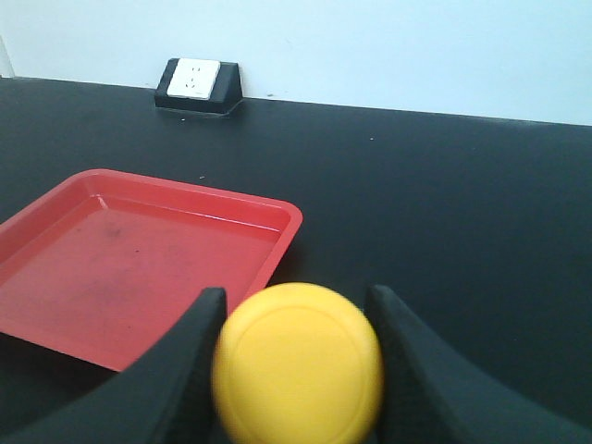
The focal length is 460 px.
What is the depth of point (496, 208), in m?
0.588
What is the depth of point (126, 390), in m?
0.075
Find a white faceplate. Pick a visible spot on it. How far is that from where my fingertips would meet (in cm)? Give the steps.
Where the fingertips would meet: pixel (295, 321), depth: about 12.0 cm
White faceplate: pixel (194, 82), depth: about 87.2 cm
Ahead = object depth - fingertip depth = 87.2 - 12.0 = 75.2 cm
Right of the fingertips: about -19.1 cm
Down from the fingertips: about -26.7 cm
Distance = sqrt(ahead^2 + right^2 + down^2) = sqrt(75.2^2 + (-19.1)^2 + (-26.7)^2) = 82.1 cm
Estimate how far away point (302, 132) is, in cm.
78.7
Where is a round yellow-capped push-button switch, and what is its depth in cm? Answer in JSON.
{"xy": [298, 363], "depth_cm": 8.6}
